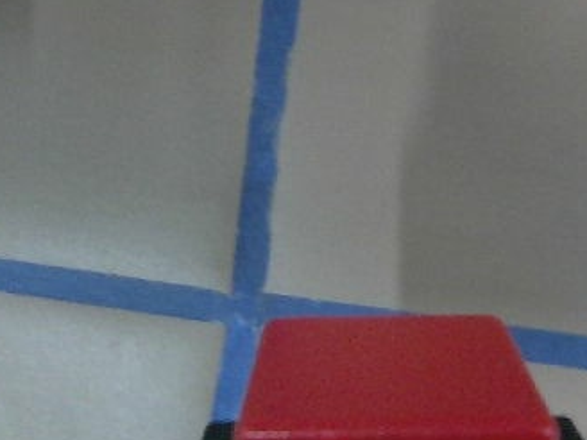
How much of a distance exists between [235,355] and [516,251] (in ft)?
0.277

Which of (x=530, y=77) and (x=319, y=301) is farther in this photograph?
(x=319, y=301)

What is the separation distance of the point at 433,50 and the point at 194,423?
127 millimetres

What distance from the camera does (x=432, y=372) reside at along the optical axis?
147mm

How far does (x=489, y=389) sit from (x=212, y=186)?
0.368ft

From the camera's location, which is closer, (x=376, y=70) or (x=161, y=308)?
(x=376, y=70)

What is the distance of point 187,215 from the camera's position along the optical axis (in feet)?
0.767

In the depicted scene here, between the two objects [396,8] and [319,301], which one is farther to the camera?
[319,301]

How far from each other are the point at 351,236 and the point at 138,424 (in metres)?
0.085

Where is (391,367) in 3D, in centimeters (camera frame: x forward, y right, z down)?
(14.9, 1.7, 2.6)

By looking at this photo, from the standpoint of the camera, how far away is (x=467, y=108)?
0.218 meters

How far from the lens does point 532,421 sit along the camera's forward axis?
0.130 meters

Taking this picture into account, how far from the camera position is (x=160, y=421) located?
0.250m

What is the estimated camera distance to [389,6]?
0.214 m

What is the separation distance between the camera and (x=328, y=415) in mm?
132

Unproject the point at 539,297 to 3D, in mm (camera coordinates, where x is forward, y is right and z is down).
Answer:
(228, 67, 21)

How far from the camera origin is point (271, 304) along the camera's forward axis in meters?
0.237

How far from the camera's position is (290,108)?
223 mm

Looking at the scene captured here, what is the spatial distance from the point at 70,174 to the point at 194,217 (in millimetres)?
37

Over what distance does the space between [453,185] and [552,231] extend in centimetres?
2.9

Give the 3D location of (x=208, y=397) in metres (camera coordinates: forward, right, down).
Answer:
(0.246, -0.025, 0.051)
